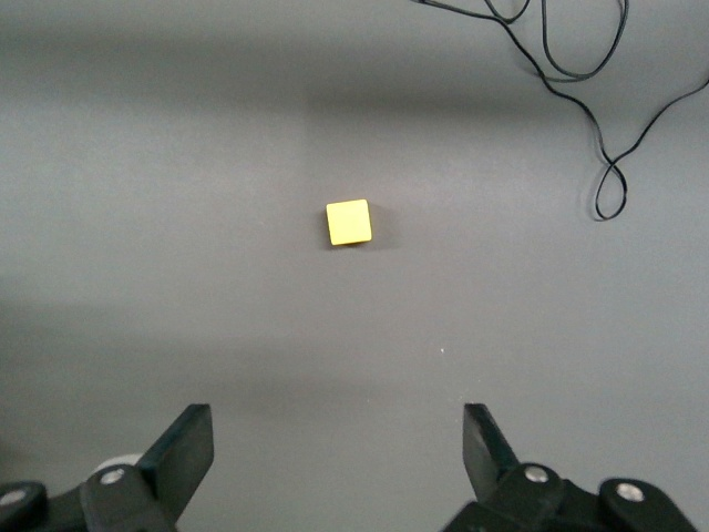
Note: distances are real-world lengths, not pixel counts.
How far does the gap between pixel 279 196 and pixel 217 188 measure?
8.5cm

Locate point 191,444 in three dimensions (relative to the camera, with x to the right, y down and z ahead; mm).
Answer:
(-52, 55, 133)

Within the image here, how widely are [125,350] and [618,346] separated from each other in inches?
26.86

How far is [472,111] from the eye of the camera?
55.6 cm

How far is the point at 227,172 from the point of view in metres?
0.573

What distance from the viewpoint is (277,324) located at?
1.935 feet

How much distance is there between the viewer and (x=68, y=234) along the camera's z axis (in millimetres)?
587

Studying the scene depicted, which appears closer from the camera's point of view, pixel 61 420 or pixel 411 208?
pixel 411 208

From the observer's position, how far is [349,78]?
55.7cm

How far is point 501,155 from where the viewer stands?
56.0 cm

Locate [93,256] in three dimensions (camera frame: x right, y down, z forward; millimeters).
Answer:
(-365, -15, 589)

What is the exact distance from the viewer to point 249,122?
566mm

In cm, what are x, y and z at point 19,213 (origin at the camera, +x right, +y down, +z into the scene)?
(-46.7, -7.5, 58.7)

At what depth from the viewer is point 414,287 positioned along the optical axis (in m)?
0.579

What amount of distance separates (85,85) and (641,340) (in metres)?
0.824

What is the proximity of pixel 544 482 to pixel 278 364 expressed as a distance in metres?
0.525

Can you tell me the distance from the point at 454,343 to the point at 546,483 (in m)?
0.496

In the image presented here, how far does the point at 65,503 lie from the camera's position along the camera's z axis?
10.4 cm

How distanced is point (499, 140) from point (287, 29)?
0.311 m

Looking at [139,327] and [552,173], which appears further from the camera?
[139,327]
